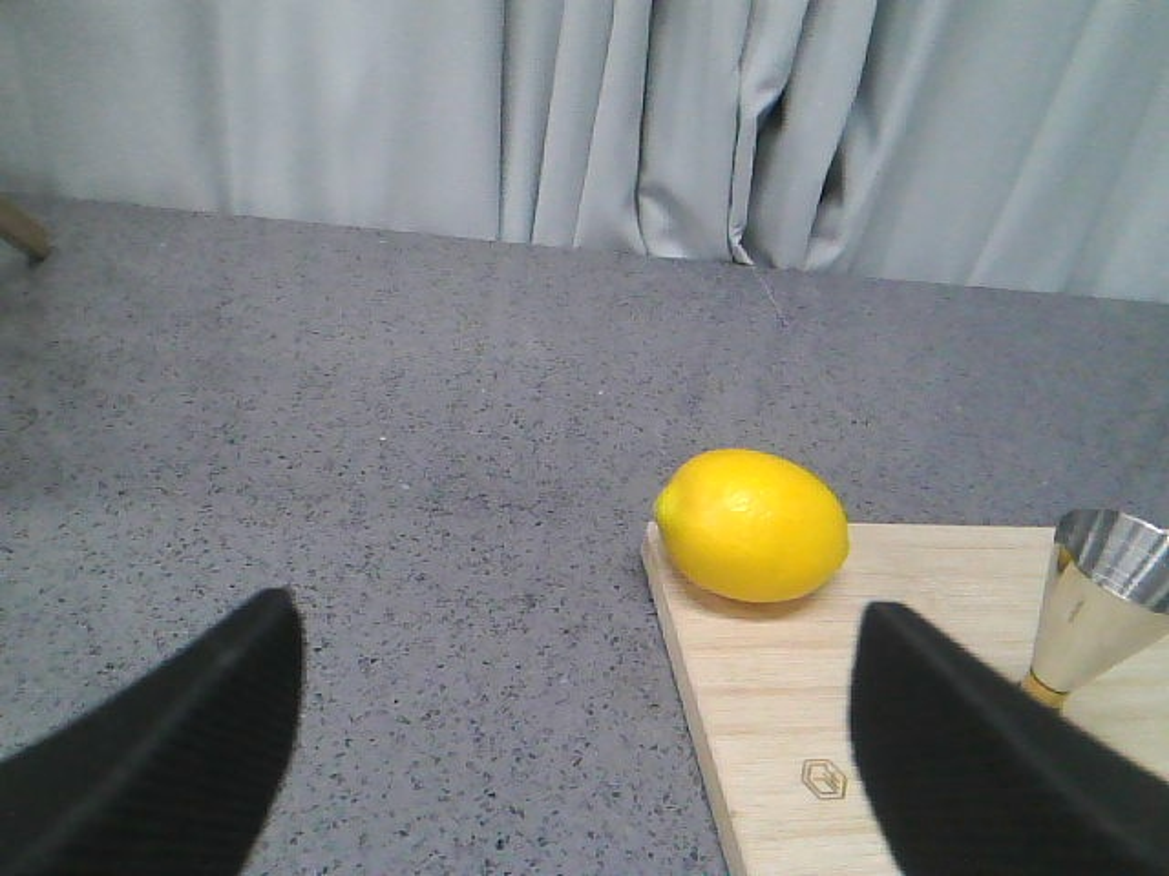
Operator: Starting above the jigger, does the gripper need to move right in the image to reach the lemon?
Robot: no
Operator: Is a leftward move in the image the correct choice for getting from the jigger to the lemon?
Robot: yes
